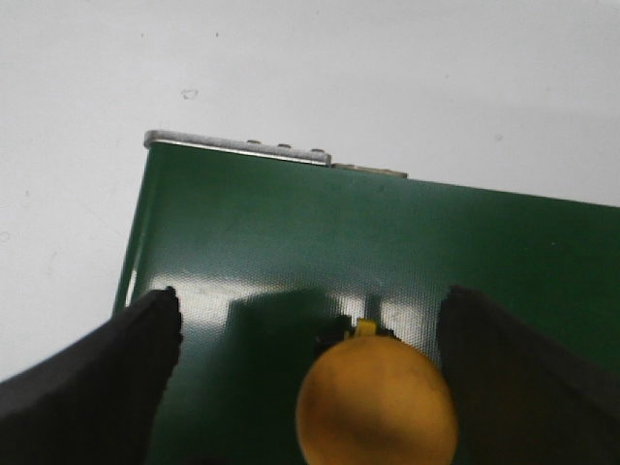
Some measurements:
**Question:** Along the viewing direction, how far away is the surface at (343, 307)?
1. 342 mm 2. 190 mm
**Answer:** 2

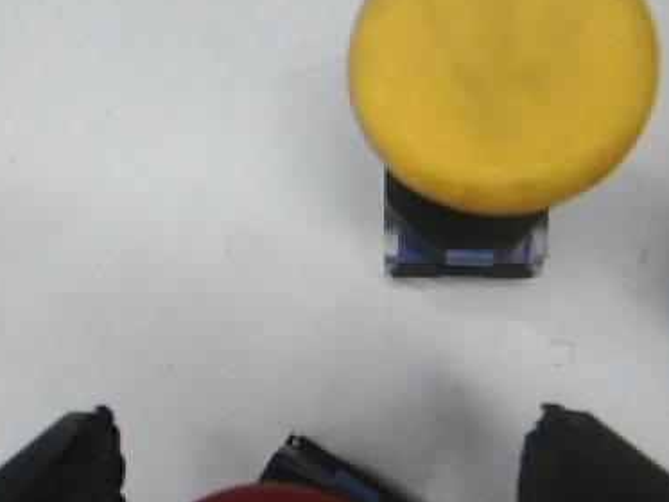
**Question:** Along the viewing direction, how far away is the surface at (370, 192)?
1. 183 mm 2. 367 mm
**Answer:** 1

